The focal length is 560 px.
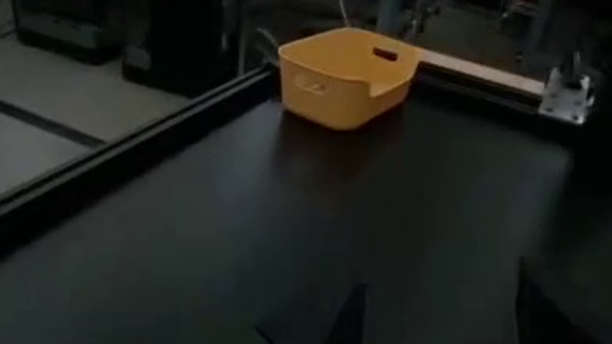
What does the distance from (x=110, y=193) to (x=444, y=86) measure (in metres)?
0.396

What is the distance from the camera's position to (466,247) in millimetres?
408

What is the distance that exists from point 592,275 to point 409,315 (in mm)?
154

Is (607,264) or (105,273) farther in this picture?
(607,264)

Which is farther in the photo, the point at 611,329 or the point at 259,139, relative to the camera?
the point at 259,139

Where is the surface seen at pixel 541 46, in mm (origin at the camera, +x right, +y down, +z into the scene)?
(1303, -700, 2989)

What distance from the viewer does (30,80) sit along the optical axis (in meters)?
2.508

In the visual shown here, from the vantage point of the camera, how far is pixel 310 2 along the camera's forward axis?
3.665 metres

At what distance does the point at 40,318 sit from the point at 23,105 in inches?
87.39

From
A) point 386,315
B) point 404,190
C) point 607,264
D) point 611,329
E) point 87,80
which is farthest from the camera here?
point 87,80

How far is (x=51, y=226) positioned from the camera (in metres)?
0.389

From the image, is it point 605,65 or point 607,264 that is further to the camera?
point 605,65

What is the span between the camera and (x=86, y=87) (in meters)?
2.510

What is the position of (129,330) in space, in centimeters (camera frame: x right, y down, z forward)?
(-9.4, 8.7, 31.8)

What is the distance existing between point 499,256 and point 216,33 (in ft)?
7.270

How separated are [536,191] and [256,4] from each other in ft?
10.659

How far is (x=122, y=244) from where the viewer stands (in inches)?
15.01

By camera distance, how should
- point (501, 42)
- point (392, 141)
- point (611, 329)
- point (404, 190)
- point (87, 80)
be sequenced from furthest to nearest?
point (501, 42) → point (87, 80) → point (392, 141) → point (404, 190) → point (611, 329)

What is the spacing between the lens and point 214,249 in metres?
0.383

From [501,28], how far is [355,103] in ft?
11.885

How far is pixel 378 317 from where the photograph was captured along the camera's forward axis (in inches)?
13.41

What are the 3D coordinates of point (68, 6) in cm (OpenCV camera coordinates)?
(-107.8, -76.2, 275.5)

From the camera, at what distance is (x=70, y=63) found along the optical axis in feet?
8.946
